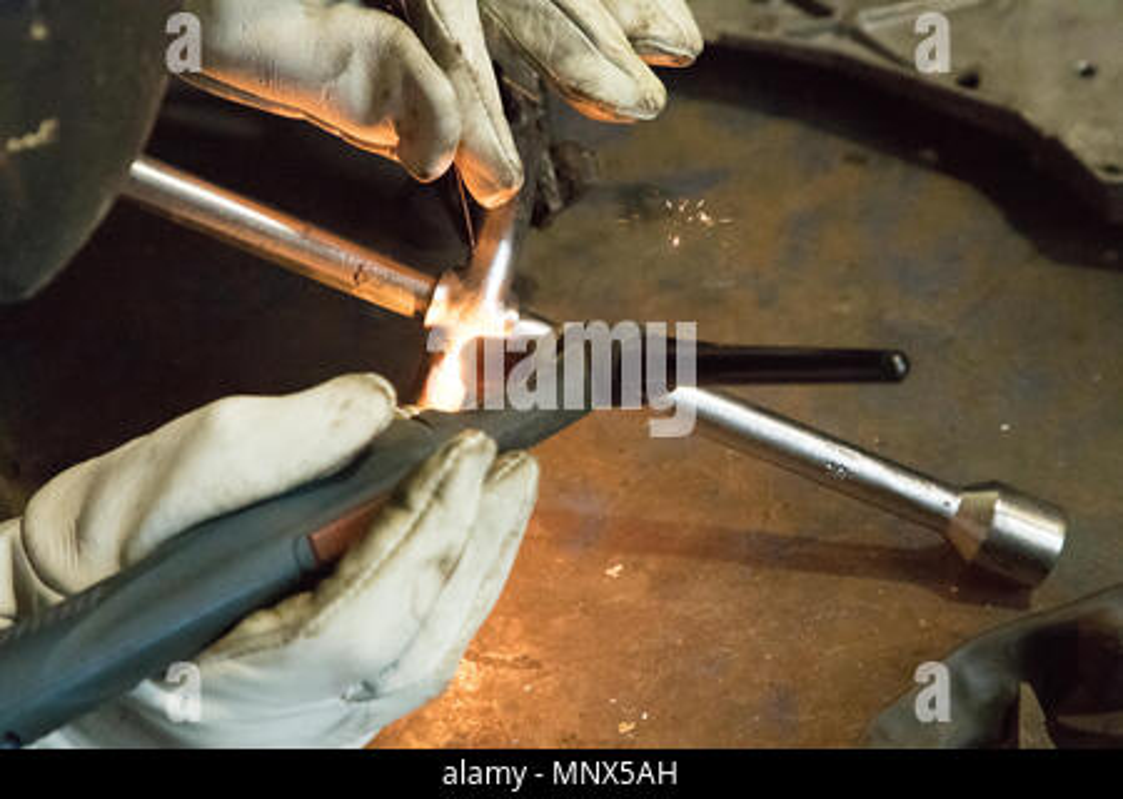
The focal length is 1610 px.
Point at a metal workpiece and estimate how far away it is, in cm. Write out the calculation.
Pixel: (892, 488)
Endpoints: (667, 398), (1056, 553)
Size in the image = √((1056 − 667)² + (553 − 398)²) = 419 px
Actual size ≈ 14.8 cm
Distance from the camera = focal length × actual size ÷ size in the image = 1610 × 14.8 ÷ 419 = 56.9 cm
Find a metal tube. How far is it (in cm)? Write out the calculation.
Pixel: (280, 238)
Endpoints: (131, 176), (427, 300)
Size in the image = √((427 − 131)² + (300 − 176)²) = 321 px
Actual size ≈ 12.2 cm
Distance from the camera = focal length × actual size ÷ size in the image = 1610 × 12.2 ÷ 321 = 61.2 cm
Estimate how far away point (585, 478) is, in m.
0.613
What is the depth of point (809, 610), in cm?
57.9
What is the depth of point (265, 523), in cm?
42.5
